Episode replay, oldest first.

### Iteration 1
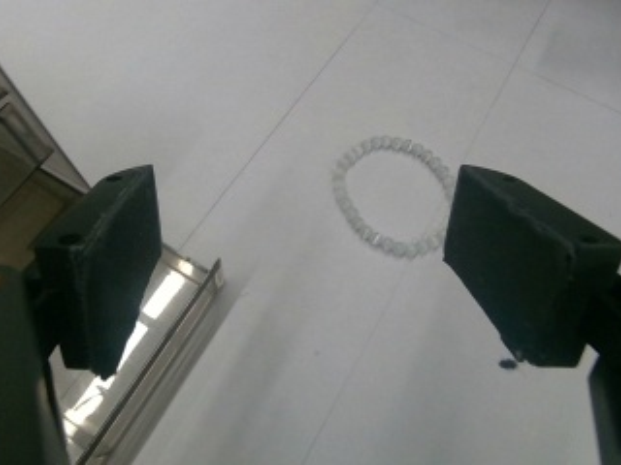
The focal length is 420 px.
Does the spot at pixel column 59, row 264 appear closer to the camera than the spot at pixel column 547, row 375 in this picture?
yes
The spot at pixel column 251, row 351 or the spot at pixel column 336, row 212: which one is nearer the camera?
the spot at pixel column 251, row 351

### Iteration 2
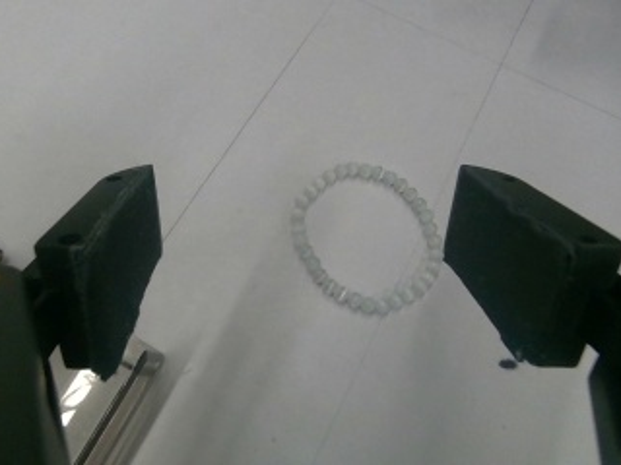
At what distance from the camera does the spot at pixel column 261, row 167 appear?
~18.5 cm
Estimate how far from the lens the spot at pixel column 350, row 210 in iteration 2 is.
~18.3 cm
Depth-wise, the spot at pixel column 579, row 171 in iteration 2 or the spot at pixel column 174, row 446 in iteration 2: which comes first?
the spot at pixel column 174, row 446 in iteration 2
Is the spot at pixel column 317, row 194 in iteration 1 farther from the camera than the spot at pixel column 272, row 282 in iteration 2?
yes
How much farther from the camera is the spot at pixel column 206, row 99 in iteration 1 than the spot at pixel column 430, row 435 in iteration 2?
6.5 cm
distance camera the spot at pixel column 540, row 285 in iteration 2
~8.1 cm
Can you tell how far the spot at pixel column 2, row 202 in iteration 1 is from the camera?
~15.2 cm
